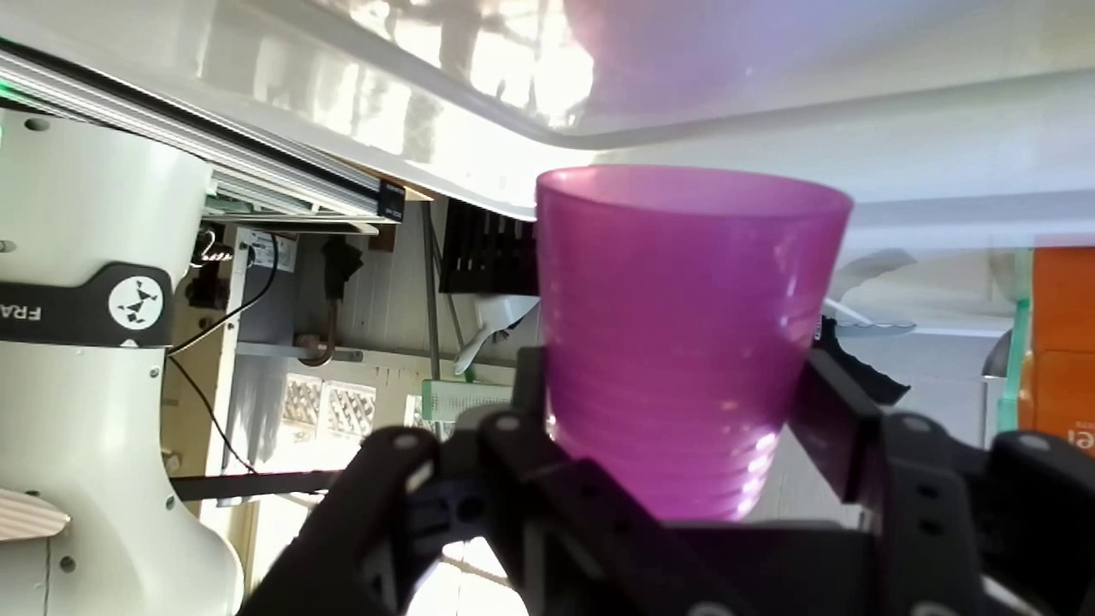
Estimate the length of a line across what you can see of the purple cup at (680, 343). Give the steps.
Physical size: about 6.1 cm
Edges: (545, 337), (807, 349)
Apparent size = sqrt((807 - 545)^2 + (349 - 337)^2) = 262 px
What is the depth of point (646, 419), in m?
0.141
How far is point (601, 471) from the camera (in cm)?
9.9
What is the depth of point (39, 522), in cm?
42.9
